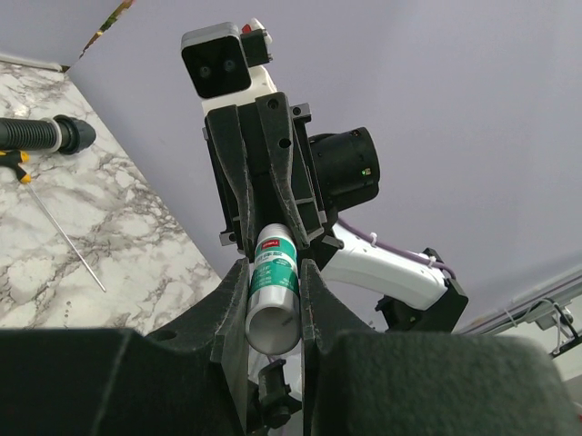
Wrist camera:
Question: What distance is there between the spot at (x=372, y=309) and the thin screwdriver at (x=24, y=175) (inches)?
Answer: 29.5 in

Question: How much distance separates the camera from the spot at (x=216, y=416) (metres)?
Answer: 0.055 m

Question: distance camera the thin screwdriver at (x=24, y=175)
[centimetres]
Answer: 53.5 cm

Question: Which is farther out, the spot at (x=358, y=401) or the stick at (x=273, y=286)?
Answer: the stick at (x=273, y=286)

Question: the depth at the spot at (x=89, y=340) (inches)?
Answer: 1.3 in

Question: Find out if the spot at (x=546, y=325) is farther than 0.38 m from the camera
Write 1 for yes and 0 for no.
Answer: 1

